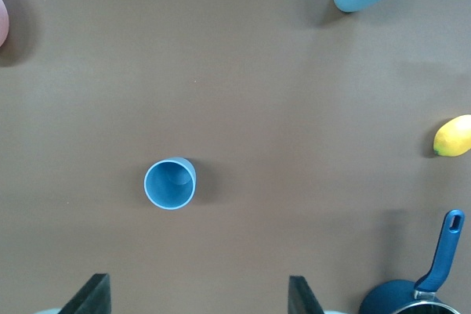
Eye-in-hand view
How far is the darker blue cup at 170,184 from where the fingertips are?
16.1 inches

